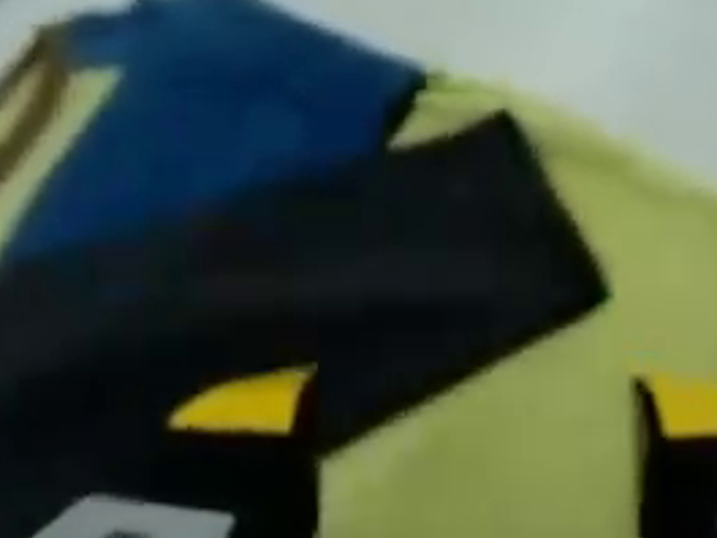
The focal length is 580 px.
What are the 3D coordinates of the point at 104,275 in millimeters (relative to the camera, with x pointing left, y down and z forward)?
(94, 7, 200)

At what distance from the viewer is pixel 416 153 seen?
21.5 cm

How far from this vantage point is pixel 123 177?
0.732 feet

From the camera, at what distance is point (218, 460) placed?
8.7cm

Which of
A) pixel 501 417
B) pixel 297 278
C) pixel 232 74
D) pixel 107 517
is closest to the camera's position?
pixel 107 517

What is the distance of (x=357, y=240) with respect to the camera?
200 mm

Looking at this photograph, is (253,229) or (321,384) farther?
(253,229)

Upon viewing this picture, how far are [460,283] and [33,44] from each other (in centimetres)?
26.0

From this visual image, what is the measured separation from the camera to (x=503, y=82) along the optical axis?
23.5cm

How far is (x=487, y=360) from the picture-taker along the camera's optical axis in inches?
7.07

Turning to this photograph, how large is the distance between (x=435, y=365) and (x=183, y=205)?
0.109 meters

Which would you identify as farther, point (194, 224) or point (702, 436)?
point (194, 224)

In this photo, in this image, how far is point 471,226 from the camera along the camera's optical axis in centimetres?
20.0

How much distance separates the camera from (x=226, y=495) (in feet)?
0.258

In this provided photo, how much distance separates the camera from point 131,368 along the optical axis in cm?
18.3

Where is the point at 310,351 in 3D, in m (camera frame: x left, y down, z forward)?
(0.016, 0.027, 0.184)

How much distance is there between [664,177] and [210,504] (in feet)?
0.659

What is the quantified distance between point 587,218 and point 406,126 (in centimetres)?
7.9

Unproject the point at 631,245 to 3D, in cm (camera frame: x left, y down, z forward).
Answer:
(-9.7, -0.6, 19.2)

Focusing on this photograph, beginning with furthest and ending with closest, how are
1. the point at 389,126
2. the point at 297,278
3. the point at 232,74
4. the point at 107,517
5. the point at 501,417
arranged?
the point at 232,74
the point at 389,126
the point at 297,278
the point at 501,417
the point at 107,517

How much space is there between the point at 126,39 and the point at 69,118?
0.054 meters

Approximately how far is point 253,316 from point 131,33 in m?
0.174

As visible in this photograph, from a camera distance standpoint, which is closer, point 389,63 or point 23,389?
point 23,389
